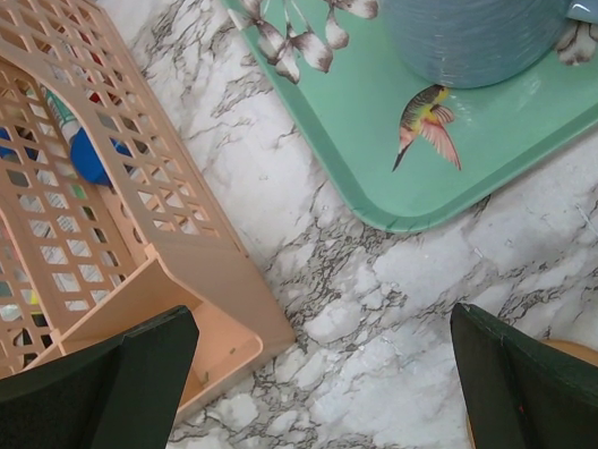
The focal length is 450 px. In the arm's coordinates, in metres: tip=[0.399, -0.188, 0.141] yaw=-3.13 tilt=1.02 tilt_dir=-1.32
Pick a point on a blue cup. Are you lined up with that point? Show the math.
Blue cup: pixel (467, 34)
Where the gripper would land, going straight down: (405, 309)
Error right in the image ≈ 0.046 m
Error up in the image ≈ 0.124 m
Image right, in the arm's axes = (cos(yaw), sin(yaw)) = (cos(-3.13), sin(-3.13)) = (-1.000, -0.012)
Image up, in the arm's axes = (-sin(yaw), cos(yaw)) = (0.012, -1.000)
Move = error right · image right + error up · image up = 0.046 · (-1.000, -0.012) + 0.124 · (0.012, -1.000) = (-0.045, -0.125) m
New position = tip + move = (0.399, -0.188) + (-0.045, -0.125) = (0.354, -0.313) m
Distance to move = √((-0.045)² + (-0.125)²) = 0.133 m
Lined up (within 0.02 m)? 0.133 ≥ 0.02, so no
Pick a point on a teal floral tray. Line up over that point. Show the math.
Teal floral tray: pixel (335, 71)
Where the gripper would land, going straight down: (405, 309)
Error right in the image ≈ -0.039 m
Error up in the image ≈ 0.150 m
Image right, in the arm's axes = (cos(yaw), sin(yaw)) = (cos(-3.13), sin(-3.13)) = (-1.000, -0.012)
Image up, in the arm's axes = (-sin(yaw), cos(yaw)) = (0.012, -1.000)
Move = error right · image right + error up · image up = -0.039 · (-1.000, -0.012) + 0.150 · (0.012, -1.000) = (0.041, -0.150) m
New position = tip + move = (0.399, -0.188) + (0.041, -0.150) = (0.440, -0.338) m
Distance to move = √(0.041² + (-0.150)²) = 0.156 m
Lined up before moving (within 0.02 m)? 0.156 ≥ 0.02, so no
